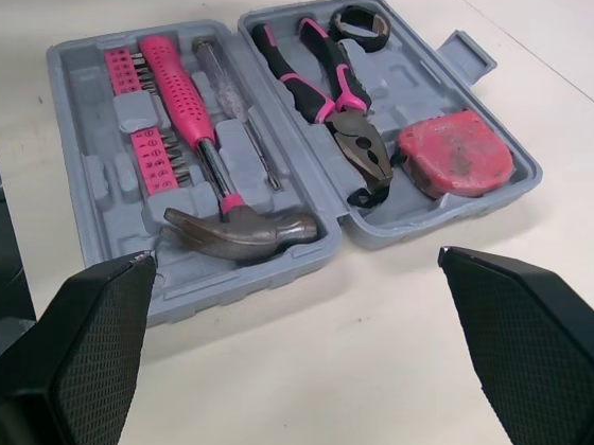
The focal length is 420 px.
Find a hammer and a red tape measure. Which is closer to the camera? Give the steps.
Hammer: pixel (236, 229), depth ~ 19.8 cm
Red tape measure: pixel (453, 153), depth ~ 23.3 cm
Compare the depths: 19.8 < 23.3
Closer: hammer
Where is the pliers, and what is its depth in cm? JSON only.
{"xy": [337, 86], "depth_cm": 26.5}
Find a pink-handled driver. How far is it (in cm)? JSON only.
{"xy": [178, 86], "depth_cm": 25.0}
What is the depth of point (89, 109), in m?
0.254
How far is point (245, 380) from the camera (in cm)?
17.8
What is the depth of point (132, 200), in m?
0.219
